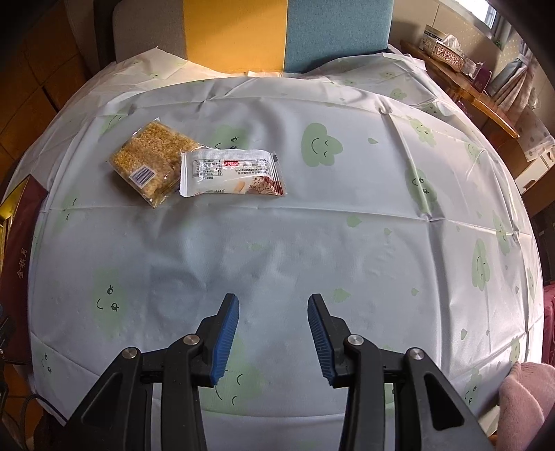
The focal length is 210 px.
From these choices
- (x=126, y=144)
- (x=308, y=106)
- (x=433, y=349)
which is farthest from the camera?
(x=308, y=106)

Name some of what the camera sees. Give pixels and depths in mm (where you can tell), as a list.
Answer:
- white wrapped bar (231,173): 169 mm
- tissue box (442,48)

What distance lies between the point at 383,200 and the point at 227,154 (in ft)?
0.499

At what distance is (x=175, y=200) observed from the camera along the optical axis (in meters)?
0.179

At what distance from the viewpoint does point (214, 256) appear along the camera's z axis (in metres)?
0.162

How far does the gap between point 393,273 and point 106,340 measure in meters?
0.255

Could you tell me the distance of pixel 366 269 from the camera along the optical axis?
160mm

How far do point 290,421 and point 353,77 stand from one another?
0.776 m

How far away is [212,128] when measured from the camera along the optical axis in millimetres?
213

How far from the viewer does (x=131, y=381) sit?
0.164 ft

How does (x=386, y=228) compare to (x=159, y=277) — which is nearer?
(x=159, y=277)

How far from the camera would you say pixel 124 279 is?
150mm

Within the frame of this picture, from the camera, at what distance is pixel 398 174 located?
0.644ft

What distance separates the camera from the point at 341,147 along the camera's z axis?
207 mm

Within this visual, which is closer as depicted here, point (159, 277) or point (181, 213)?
point (159, 277)

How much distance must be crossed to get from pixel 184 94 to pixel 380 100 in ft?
0.984

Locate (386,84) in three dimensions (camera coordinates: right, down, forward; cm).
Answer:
(32.0, -44.3, 41.0)

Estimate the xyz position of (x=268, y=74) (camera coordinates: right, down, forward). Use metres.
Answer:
(-0.016, -0.596, 0.585)
